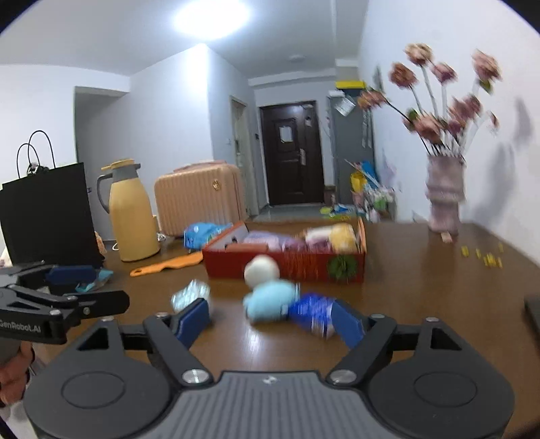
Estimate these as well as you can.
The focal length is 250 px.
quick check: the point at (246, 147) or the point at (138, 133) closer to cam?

That's the point at (138, 133).

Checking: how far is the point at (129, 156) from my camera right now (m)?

Looks like 3.15 metres.

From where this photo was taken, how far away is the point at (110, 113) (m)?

The point at (110, 113) sits about 3.00 metres away.

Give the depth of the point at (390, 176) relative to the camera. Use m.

I'd estimate 2.20 metres.

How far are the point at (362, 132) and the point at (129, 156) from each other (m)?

Estimated: 3.30 metres.

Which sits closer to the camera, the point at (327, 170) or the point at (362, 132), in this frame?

That would be the point at (362, 132).

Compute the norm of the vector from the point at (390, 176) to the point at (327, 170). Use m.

I'd say 2.68 metres.

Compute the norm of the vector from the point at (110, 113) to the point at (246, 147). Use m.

Approximately 2.47 metres.

